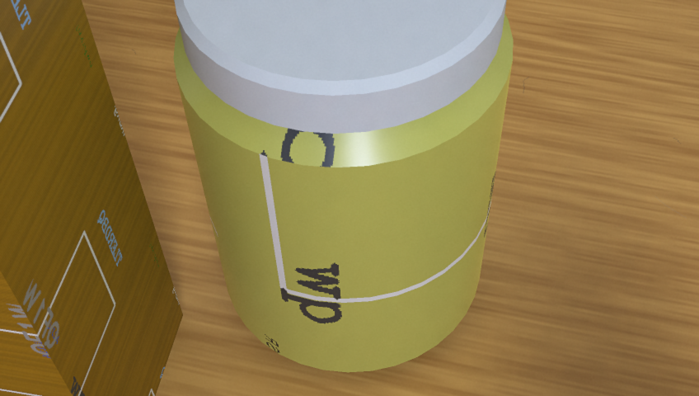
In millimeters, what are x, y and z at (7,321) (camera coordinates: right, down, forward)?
(-68, 25, 183)

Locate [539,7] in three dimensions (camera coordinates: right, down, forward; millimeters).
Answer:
(76, -77, 368)

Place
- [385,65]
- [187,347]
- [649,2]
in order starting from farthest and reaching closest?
[649,2]
[187,347]
[385,65]

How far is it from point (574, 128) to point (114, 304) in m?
0.179

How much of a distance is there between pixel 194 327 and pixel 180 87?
9.6cm

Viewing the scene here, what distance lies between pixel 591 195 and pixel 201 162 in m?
0.145

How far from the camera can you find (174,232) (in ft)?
0.993

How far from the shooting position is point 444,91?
188 millimetres

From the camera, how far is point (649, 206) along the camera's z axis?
30.4 centimetres

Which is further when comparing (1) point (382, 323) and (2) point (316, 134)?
(1) point (382, 323)

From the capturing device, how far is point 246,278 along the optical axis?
0.802ft

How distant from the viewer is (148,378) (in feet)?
0.843

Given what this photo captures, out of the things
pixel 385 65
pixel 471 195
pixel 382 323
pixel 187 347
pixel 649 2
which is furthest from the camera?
pixel 649 2

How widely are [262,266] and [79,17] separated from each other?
78 millimetres

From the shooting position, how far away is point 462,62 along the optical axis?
186mm

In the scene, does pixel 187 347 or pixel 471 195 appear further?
pixel 187 347

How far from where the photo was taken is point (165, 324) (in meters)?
0.266

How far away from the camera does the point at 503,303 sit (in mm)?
282

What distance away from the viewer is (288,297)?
0.237 metres

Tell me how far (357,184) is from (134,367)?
9.0 centimetres

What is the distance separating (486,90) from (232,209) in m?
0.067

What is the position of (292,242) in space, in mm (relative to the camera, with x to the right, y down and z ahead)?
(-14, 11, 216)

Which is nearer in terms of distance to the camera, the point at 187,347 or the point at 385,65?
the point at 385,65
